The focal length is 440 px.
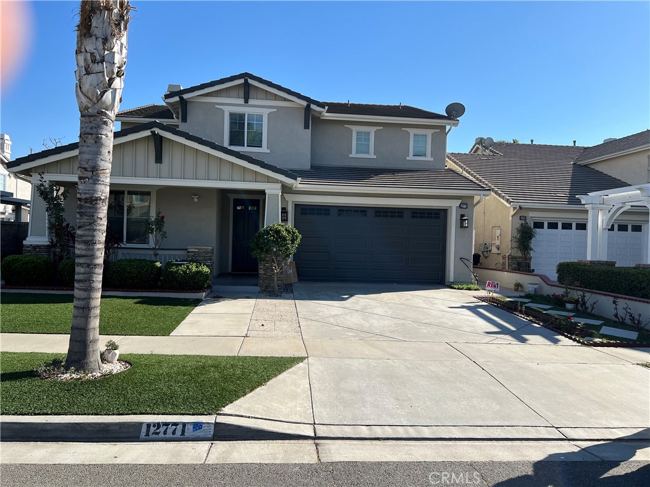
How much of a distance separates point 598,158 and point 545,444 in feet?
63.5

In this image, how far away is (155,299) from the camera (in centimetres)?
1077

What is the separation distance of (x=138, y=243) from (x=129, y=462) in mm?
10567

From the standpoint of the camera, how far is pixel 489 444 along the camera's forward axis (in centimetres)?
444

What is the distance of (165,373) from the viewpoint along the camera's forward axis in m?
5.57

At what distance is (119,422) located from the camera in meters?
4.31

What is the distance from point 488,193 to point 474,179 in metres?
2.88

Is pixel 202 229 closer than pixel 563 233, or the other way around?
pixel 202 229

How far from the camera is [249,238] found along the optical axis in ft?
50.7

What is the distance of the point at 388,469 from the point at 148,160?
10348 millimetres

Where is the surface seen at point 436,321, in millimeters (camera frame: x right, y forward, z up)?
(2417, 9539, -1701)

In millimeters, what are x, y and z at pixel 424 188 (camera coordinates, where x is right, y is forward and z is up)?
(3200, 14164, 1769)

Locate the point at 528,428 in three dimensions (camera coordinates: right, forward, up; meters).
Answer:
(2.19, 4.74, -2.00)

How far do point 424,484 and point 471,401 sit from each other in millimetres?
1967

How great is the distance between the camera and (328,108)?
16625mm

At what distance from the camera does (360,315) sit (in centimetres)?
984

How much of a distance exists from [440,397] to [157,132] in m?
9.61

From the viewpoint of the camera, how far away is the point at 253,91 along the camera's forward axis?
48.7 feet

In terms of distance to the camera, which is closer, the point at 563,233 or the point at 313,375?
the point at 313,375

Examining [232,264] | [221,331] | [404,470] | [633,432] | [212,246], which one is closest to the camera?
[404,470]

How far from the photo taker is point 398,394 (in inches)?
216

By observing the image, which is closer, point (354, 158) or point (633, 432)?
point (633, 432)

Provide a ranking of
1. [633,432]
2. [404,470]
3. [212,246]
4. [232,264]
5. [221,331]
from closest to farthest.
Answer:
1. [404,470]
2. [633,432]
3. [221,331]
4. [212,246]
5. [232,264]
